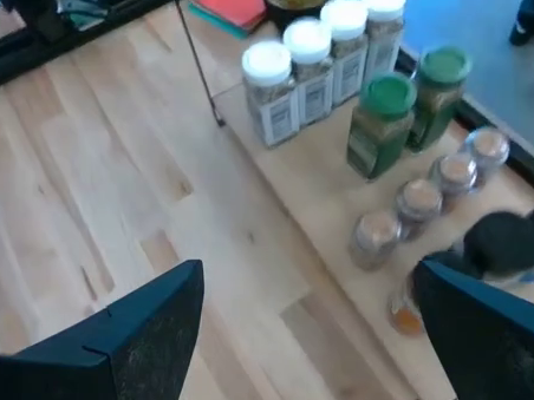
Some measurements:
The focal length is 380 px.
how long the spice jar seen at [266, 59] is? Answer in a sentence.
The object referred to as the spice jar seen at [266, 59] is roughly 108 mm long.
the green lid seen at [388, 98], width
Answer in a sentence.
The span of the green lid seen at [388, 98] from edge to edge is 44 mm.
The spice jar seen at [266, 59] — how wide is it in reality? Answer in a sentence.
The spice jar seen at [266, 59] is approximately 47 mm in width.
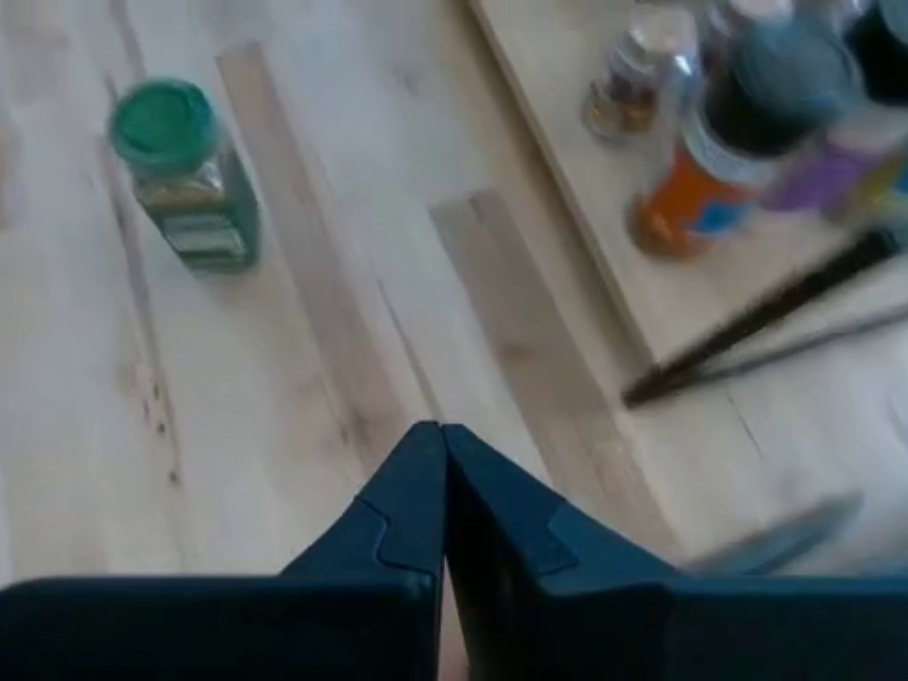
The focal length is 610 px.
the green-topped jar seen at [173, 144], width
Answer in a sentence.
The span of the green-topped jar seen at [173, 144] from edge to edge is 50 mm.
